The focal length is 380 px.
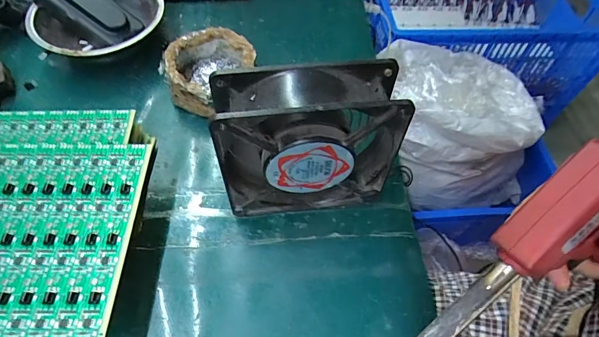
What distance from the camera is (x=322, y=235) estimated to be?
29.7cm

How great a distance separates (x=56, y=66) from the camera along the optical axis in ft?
1.244

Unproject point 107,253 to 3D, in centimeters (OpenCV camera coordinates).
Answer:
(-12.3, 5.5, 24.0)

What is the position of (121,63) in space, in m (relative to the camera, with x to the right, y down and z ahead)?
(-0.185, -0.110, 0.393)

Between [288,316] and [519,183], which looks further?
[519,183]

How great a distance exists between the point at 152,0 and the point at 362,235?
1.065 ft

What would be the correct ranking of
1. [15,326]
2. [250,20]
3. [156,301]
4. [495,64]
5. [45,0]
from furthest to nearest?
1. [495,64]
2. [250,20]
3. [45,0]
4. [156,301]
5. [15,326]

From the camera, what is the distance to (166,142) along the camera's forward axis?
0.340m

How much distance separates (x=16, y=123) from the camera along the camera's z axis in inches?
11.84

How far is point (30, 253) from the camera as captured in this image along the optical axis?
239 millimetres

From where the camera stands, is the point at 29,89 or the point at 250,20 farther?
the point at 250,20

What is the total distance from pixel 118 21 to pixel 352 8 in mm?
275

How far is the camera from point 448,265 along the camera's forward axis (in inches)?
35.16

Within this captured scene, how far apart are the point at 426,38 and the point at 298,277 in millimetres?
893

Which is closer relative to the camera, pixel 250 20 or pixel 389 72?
pixel 389 72

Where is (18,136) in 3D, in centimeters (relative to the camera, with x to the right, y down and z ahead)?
(-21.8, -2.5, 29.3)

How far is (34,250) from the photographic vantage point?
9.44 inches

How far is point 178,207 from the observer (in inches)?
12.03

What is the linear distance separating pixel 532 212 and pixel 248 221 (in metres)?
0.195

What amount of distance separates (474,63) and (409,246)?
882 millimetres

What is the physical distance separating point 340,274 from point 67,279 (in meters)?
0.181

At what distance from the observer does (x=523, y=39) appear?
1041 millimetres

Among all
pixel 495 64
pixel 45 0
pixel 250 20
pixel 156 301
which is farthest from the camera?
pixel 495 64
